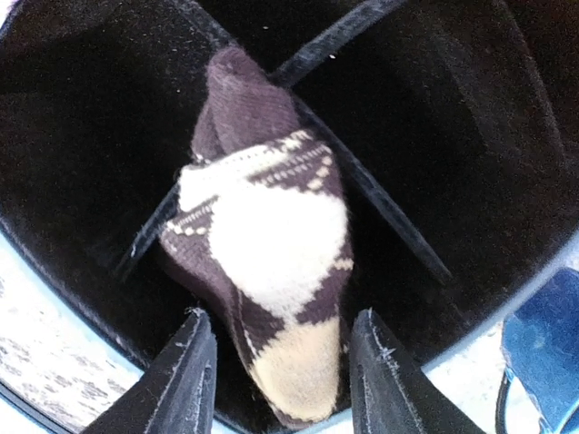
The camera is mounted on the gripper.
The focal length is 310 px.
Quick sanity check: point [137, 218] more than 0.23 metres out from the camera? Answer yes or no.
No.
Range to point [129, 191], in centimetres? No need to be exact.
Around 13 centimetres.
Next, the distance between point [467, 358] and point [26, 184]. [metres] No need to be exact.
Roughly 0.26 metres in a straight line.
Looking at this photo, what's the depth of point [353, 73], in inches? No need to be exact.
It's roughly 5 inches from the lens.
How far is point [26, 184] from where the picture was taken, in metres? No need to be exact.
I'd say 0.08 metres.
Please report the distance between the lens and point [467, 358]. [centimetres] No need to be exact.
It's 18 centimetres away.
